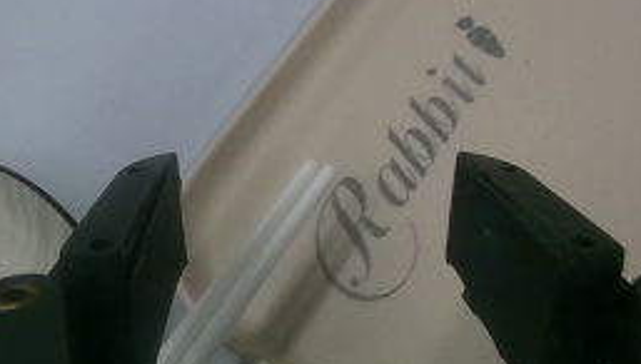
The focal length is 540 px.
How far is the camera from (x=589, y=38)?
0.181 meters

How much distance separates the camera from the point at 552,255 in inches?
2.91

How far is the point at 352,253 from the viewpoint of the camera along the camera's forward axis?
157 millimetres

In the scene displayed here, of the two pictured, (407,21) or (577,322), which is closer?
(577,322)

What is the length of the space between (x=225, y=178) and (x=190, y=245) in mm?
23

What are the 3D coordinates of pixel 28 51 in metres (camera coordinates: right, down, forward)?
(-0.116, -0.052, 0.202)

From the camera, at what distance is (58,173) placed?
0.178 m

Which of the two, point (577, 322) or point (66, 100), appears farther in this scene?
point (66, 100)

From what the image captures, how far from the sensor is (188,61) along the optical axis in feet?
0.636

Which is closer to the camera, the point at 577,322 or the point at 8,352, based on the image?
the point at 8,352

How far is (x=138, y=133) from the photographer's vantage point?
0.598ft

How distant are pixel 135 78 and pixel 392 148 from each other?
9.7 cm

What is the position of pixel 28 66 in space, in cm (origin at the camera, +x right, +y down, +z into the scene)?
(-11.4, -4.5, 19.9)

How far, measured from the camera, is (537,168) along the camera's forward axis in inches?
6.46

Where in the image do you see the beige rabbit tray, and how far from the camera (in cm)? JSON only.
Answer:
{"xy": [609, 11], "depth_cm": 18.5}

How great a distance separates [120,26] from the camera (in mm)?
203

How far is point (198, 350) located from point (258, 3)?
0.136m
